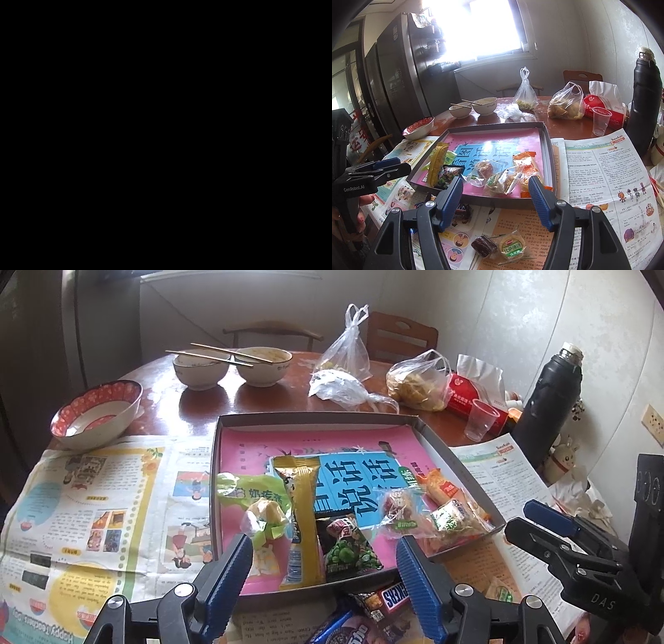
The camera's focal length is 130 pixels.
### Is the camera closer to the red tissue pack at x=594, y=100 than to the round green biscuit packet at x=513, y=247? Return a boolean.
false

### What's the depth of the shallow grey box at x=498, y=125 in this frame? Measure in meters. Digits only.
0.363

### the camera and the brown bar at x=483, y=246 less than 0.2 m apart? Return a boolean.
true

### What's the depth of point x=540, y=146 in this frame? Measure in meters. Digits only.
0.282

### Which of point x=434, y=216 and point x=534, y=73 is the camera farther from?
point x=534, y=73

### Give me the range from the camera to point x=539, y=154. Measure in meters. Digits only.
0.264

